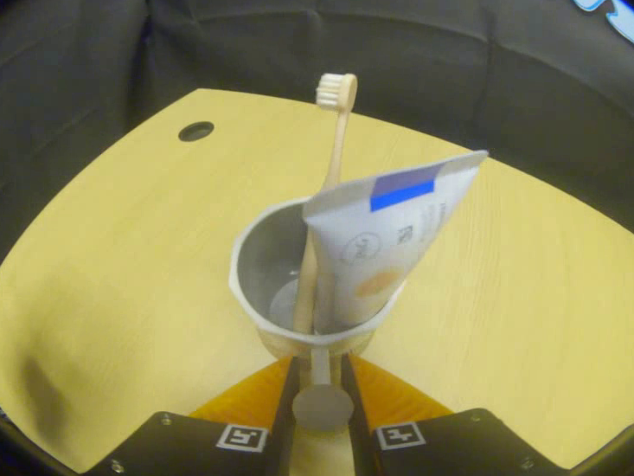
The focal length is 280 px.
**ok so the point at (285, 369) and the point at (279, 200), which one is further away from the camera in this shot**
point at (279, 200)

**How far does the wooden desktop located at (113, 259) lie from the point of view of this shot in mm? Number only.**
299

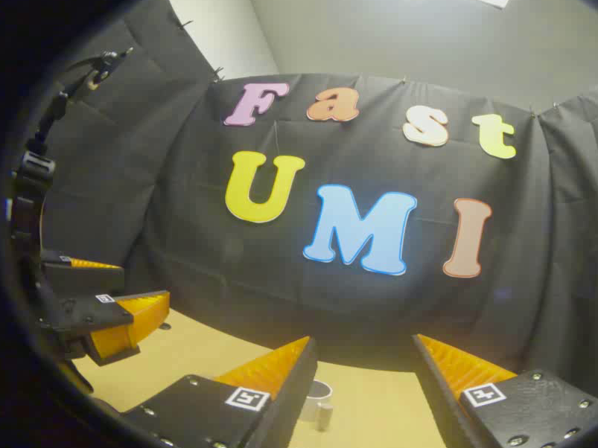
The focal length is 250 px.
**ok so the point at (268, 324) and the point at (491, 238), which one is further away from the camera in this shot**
point at (268, 324)

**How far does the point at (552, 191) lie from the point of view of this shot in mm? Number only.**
541

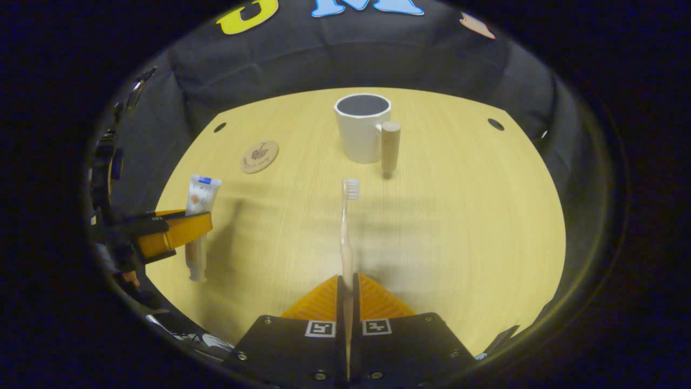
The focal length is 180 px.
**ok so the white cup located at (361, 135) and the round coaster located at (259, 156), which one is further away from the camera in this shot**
round coaster

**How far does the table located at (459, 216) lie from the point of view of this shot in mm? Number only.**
211

